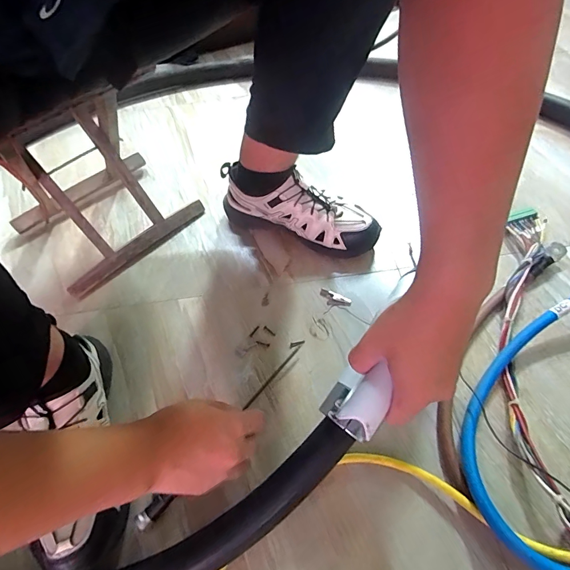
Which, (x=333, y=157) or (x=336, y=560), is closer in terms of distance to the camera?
(x=336, y=560)

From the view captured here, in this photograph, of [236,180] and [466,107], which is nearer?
[466,107]

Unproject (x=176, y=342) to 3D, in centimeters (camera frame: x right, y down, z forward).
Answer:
(-15.8, 8.5, 54.0)

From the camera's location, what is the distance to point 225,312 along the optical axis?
0.565 metres

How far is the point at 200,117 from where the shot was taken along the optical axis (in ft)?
3.164

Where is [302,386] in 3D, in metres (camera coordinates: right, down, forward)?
(0.024, 0.134, 0.488)

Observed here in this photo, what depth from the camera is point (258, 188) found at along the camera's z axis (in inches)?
22.81

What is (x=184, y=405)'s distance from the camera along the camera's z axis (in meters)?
0.337

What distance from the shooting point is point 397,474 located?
41.7cm

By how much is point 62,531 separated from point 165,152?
0.721 meters

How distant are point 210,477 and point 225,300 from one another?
28.6cm

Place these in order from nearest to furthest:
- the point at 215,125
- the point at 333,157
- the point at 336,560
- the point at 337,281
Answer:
the point at 336,560 < the point at 337,281 < the point at 215,125 < the point at 333,157

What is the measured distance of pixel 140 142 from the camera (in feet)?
2.842

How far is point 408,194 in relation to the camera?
99.7 centimetres

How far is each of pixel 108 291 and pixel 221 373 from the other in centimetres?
24.9

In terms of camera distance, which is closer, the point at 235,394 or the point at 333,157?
the point at 235,394

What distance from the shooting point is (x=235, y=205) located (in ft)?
2.048

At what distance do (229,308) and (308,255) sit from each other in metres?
0.159

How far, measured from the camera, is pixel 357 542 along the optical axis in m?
0.386

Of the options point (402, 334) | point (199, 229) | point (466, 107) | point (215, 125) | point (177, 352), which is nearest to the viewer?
point (466, 107)

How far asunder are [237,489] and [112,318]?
319 mm

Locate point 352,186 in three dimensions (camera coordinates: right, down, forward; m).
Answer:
(0.200, -0.293, 1.101)

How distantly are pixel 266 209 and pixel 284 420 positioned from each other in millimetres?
316
